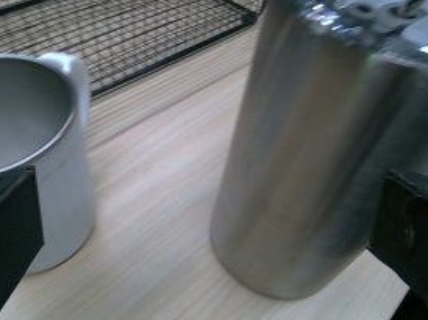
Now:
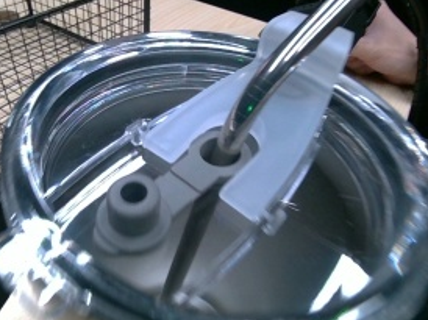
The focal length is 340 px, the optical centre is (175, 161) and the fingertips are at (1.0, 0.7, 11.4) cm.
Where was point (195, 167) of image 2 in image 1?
[386, 17]
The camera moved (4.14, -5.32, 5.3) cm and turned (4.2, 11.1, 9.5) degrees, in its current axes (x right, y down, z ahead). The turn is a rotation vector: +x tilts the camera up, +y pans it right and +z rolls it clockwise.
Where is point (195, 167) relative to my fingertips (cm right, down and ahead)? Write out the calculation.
In image 1: (386, 17)
Lens distortion: small
Without the rotation = (386, 17) rotated by (-4.2, -11.1, -9.5) degrees = (279, 32)
Disparity in y = 32 - 167 = -135 px
Pixels from centre = 32 - 161 = -129 px
Depth = (focal length * move down - pixels from centre * move ahead) / disparity = (340 * (-5.32) - (-129) * 5.3) / (-135) = (-1808.8 - (-683.7)) / (-135) = -1125.1 / (-135) = 8.3 cm
Right of the camera = (x - centre x) * depth / focal length = (195 - 175) * 8.3 / 340 = 0.5 cm
Down from the camera = (y - centre y) * depth / focal length = (167 - 161) * 8.3 / 340 = 0.1 cm
Offset = (right, down, depth) - fingertips = (0.5, 0.1, 8.3) - (1.0, 0.7, 11.4) = (-0.5, -0.6, -3.1) cm
Between the fingers? maybe
